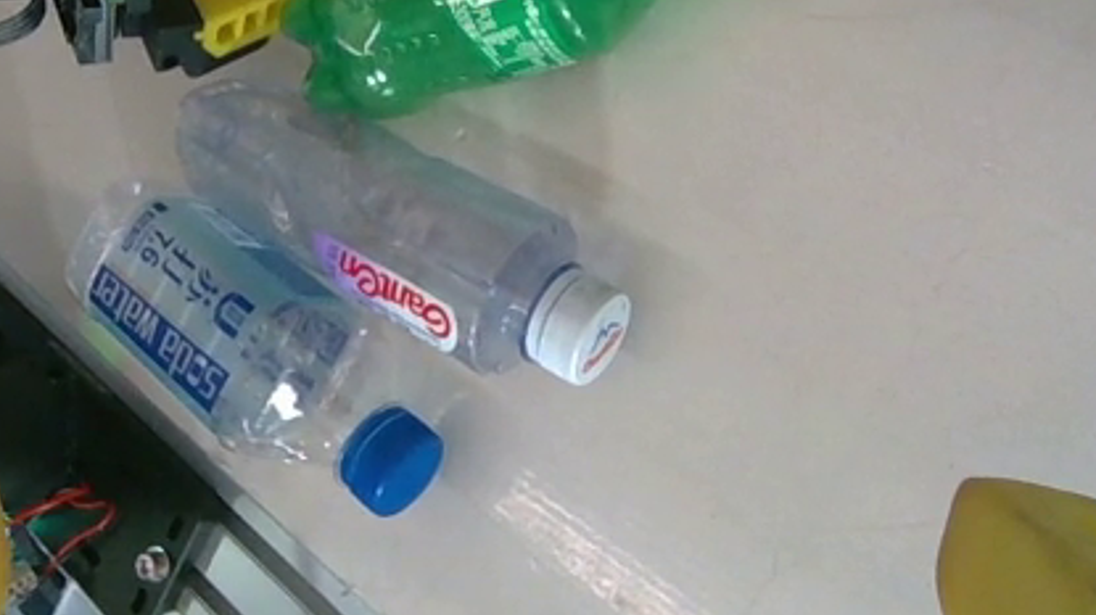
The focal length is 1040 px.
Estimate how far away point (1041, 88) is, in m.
0.29
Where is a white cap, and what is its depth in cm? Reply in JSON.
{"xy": [579, 325], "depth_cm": 30.1}
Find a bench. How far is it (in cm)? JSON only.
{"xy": [888, 209], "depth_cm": 30.1}
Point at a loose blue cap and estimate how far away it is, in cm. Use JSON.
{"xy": [392, 457], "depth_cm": 32.8}
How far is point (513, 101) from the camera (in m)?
0.37
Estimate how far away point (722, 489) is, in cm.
31.2
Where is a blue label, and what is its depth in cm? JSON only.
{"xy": [215, 328], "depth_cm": 35.0}
